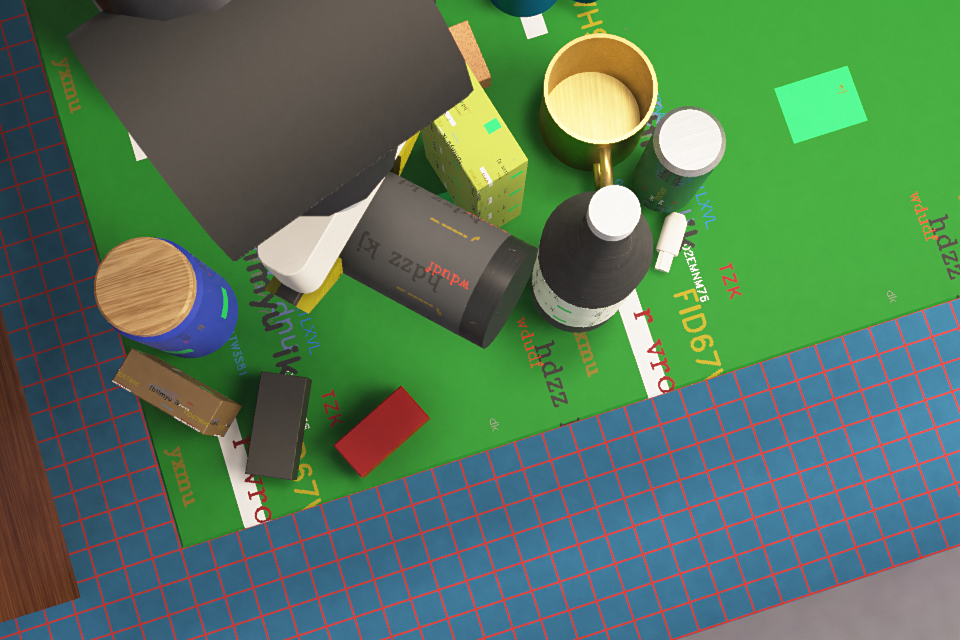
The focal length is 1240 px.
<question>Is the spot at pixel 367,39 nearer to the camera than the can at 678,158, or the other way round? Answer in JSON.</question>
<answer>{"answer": "spot at pixel 367,39"}</answer>
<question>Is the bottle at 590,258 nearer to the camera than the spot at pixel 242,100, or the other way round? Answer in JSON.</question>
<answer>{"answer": "spot at pixel 242,100"}</answer>
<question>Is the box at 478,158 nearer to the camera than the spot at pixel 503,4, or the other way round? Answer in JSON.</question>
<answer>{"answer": "box at 478,158"}</answer>
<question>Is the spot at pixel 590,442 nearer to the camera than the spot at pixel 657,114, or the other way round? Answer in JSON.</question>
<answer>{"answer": "spot at pixel 657,114"}</answer>
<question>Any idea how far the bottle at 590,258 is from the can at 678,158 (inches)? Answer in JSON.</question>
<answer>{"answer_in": 6.0}</answer>
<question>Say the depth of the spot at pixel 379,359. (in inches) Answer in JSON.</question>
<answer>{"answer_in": 39.9}</answer>
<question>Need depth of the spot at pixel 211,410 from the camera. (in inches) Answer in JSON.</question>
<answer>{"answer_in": 36.7}</answer>
